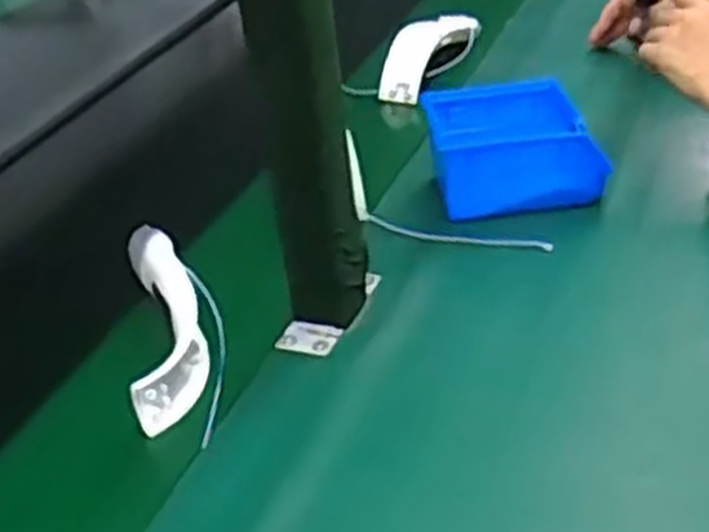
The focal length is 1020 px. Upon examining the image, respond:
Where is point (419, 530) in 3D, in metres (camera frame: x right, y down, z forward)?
(0.036, 0.149, 0.569)

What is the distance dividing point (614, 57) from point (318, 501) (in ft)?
2.31

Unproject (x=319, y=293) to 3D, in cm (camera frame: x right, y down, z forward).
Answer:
(-2.4, 1.9, 69.8)

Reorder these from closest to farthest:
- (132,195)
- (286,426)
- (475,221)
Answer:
(286,426), (475,221), (132,195)

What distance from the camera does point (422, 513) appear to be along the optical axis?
1.895 ft

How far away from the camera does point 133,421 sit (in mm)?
671

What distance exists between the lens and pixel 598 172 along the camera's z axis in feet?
2.70

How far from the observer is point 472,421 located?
636 millimetres

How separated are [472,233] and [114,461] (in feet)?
1.10

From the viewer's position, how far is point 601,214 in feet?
2.72

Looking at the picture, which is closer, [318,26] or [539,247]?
[318,26]

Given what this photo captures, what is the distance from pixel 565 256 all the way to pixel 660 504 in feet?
0.83

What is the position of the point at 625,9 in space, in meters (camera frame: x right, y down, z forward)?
(0.284, -0.268, 1.065)

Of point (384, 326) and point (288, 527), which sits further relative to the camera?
point (384, 326)

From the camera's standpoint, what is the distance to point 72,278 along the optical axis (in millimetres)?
1902

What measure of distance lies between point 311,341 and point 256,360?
0.04 m

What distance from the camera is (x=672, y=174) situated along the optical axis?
0.87m

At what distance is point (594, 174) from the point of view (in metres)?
0.82

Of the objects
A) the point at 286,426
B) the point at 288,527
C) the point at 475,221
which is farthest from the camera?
the point at 475,221

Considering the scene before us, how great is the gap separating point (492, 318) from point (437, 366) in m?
0.07

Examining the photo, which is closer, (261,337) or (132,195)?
(261,337)

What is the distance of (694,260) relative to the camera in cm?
76.8

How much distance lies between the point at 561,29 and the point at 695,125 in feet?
1.03
